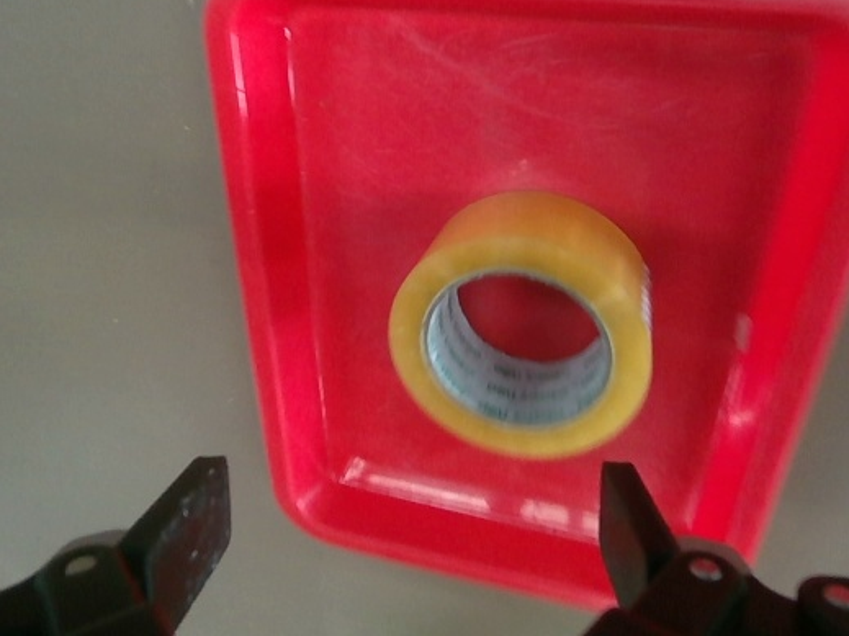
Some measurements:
> Could a hand that only just wraps around the red tray at pixel (722, 105) manage to wrap around the tape?
Yes
> Is this statement true or false: the tape is smaller than the red tray at pixel (722, 105) in real life?
True
